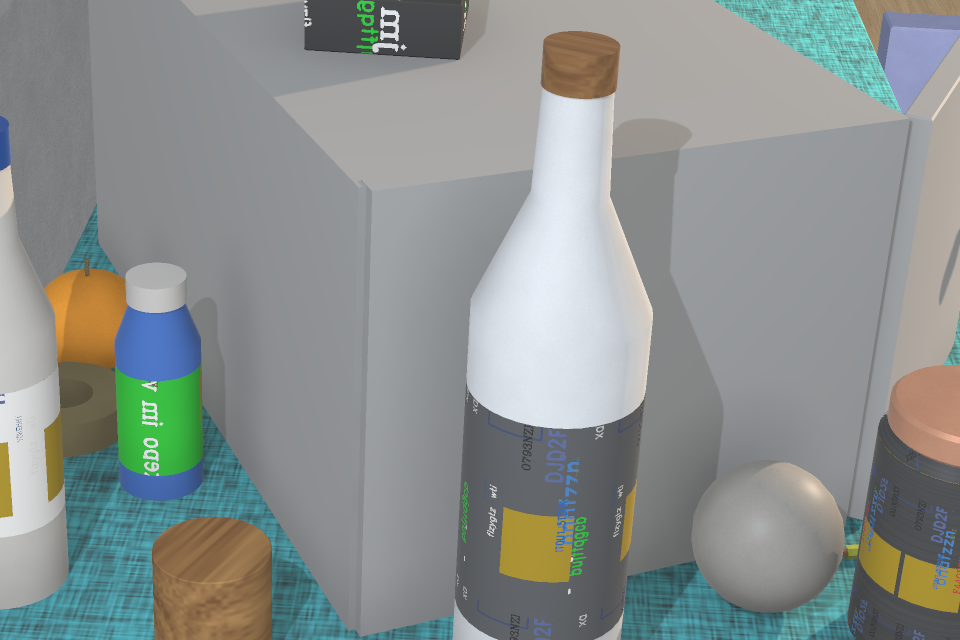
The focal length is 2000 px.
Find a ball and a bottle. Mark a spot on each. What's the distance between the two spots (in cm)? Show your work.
Ball: at (767, 536), depth ≈ 92.0 cm
Bottle: at (158, 386), depth ≈ 99.3 cm
Difference across the image ≈ 30.0 cm
Depth difference = 99.3 − 92.0 = 7.3 cm
Distance = √(difference across the image² + depth difference²) = √(30.0² + 7.3²) = 30.9 cm
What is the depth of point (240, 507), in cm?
102.2
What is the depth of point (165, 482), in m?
1.019
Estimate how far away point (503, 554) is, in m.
0.846
